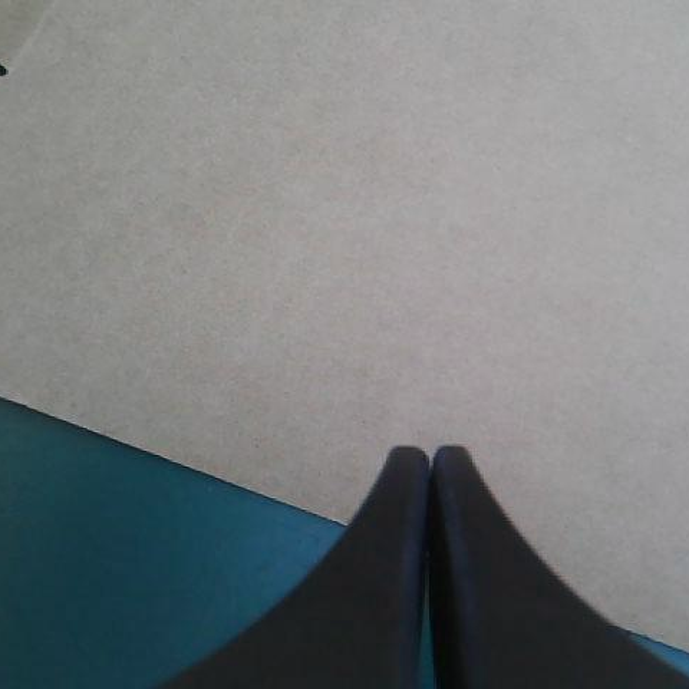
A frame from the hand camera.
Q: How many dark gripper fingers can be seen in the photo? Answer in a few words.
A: Two fingers
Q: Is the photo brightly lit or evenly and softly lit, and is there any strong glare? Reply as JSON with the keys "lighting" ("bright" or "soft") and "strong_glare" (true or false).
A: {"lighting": "soft", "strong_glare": false}
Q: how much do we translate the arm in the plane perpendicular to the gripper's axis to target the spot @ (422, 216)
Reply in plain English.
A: 0.1 cm to the left and 2.2 cm up in the gripper's own frame.
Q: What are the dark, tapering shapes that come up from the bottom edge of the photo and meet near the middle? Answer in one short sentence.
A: They are the two fingers of the gripper.
